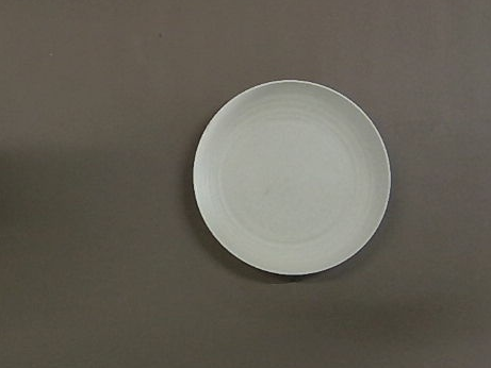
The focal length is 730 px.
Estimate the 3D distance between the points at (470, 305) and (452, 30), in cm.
32.9
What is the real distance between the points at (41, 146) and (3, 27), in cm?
15.3
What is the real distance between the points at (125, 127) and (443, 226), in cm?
39.1
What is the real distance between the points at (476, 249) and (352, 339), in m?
0.180
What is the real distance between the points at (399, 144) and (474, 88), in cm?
11.6
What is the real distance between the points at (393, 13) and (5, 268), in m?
0.555
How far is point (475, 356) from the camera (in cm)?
84.1
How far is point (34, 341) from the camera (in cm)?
84.0
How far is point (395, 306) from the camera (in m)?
0.843
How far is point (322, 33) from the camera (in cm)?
88.1
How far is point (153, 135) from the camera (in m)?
0.870
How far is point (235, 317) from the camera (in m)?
0.842
